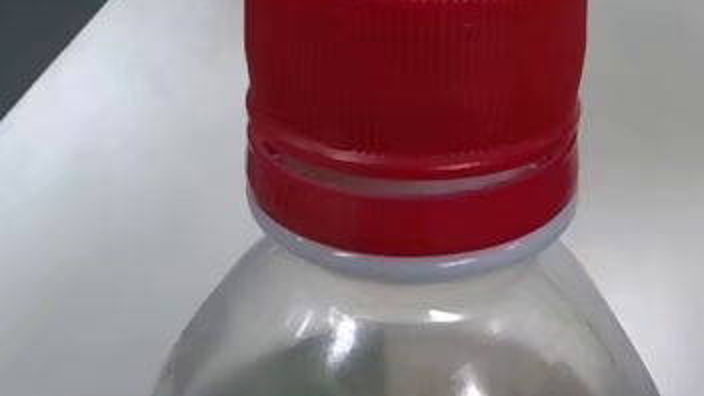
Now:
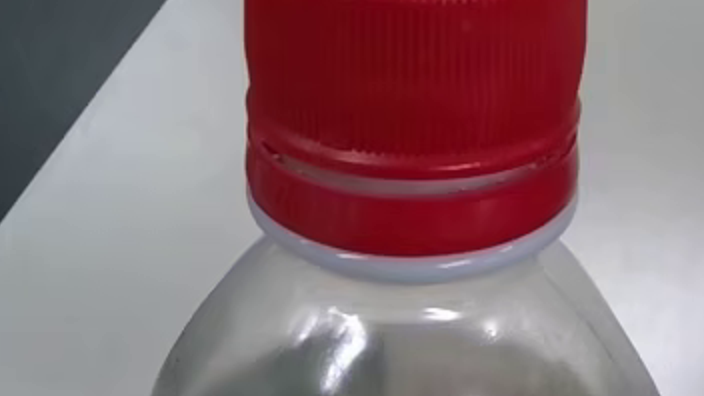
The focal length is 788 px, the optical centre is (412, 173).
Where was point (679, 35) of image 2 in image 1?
[630, 17]
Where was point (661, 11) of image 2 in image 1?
out of view
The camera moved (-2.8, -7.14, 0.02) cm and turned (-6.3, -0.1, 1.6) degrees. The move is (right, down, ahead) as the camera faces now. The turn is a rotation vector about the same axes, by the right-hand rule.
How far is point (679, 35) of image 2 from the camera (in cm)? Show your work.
Same point in image 1: (630, 17)
Lens distortion: small
Without the rotation = (630, 17) rotated by (6.3, 0.1, -1.6) degrees = (632, -82)
Shift in y = -82 - 35 = -117 px
Pixels from centre = -82 - 173 = -255 px
Depth = (focal length × move down - pixels from centre × move ahead) / shift = (788 × (-7.14) - (-255) × 0.02) / (-117) = (-5626.32 - (-5.1)) / (-117) = -5621.22 / (-117) = 48.0 cm
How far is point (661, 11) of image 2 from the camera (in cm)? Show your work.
Same point in image 1: out of view, so can't triangulate
Depth ≈ 48.3 cm
